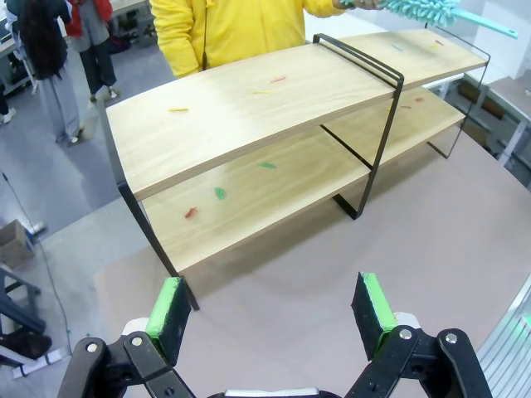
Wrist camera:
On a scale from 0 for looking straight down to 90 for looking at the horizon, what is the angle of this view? 38 degrees
